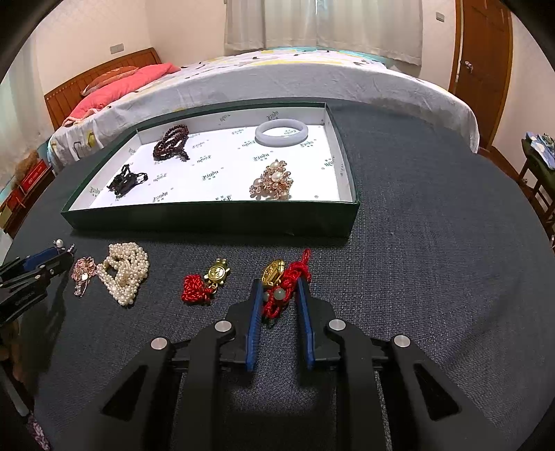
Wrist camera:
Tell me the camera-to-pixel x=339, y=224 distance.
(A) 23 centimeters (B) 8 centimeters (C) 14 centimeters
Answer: C
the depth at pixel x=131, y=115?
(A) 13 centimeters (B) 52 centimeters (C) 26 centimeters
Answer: B
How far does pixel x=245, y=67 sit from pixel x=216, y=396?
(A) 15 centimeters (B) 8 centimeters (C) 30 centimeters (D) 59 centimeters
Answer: D
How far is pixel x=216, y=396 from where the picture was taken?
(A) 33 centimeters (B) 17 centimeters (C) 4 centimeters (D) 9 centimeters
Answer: C
